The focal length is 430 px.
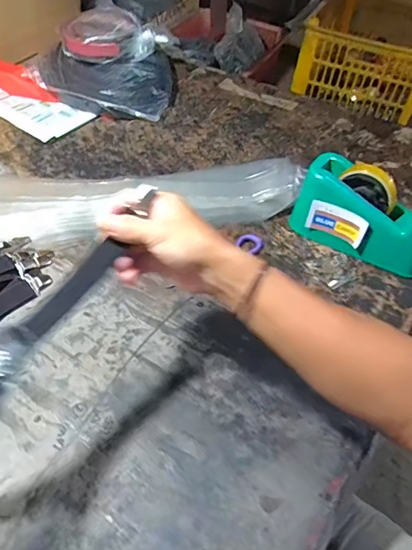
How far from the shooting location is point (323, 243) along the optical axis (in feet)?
2.218

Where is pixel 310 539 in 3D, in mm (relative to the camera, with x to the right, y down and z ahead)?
(102, 260, 410)

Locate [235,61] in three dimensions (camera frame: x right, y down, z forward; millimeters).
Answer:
(72, -538, 1157)

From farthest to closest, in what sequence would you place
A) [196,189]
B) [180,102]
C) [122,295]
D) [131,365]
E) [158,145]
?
1. [180,102]
2. [158,145]
3. [196,189]
4. [122,295]
5. [131,365]

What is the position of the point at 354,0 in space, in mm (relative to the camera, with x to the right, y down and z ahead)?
(356, -655, 1124)

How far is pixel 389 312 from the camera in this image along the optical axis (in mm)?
593

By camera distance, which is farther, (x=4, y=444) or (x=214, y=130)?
(x=214, y=130)

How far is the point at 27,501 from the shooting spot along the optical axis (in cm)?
41.7

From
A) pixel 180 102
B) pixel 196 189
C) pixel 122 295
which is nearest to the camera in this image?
pixel 122 295

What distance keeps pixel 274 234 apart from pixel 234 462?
0.360 meters

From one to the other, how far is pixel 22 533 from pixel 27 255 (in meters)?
0.366

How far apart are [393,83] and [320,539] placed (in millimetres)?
869

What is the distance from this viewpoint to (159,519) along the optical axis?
1.359ft

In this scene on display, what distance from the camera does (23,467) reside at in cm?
43.8

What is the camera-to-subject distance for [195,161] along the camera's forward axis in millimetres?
801

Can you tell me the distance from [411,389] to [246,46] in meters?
1.040

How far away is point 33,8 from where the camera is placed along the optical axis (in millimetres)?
948

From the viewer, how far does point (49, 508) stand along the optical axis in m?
0.414

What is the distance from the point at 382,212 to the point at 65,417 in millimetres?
496

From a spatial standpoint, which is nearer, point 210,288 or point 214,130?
point 210,288

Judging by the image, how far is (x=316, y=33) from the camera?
0.913 meters

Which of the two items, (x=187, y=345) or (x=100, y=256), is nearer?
(x=100, y=256)

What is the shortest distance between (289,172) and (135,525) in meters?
0.571
